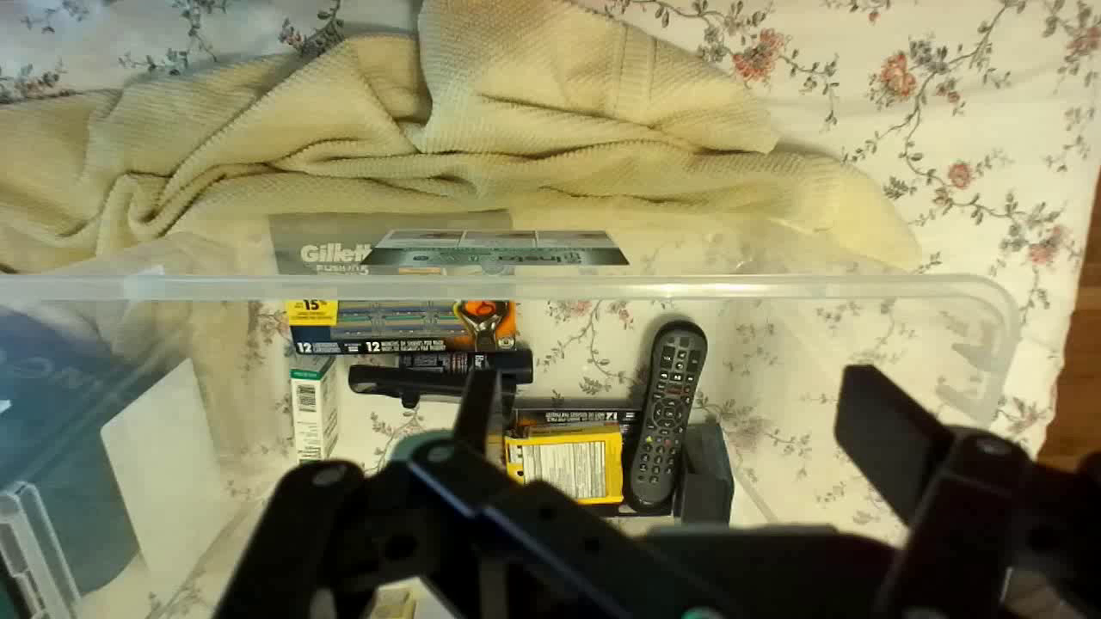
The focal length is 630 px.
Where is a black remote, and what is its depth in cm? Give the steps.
Pixel: (678, 355)
Edge pixels: (642, 506), (686, 322)
Size in the image = sqrt((686 - 642)**2 + (506 - 322)**2) = 189 px
Actual size ~ 18.5 cm
Depth = focal length * actual size / size in the image = 630 * 18.5 / 189 = 61.7 cm
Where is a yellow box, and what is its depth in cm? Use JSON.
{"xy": [560, 454], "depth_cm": 59.5}
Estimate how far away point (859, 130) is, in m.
0.52
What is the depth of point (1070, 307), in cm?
58.3
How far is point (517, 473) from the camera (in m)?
0.61
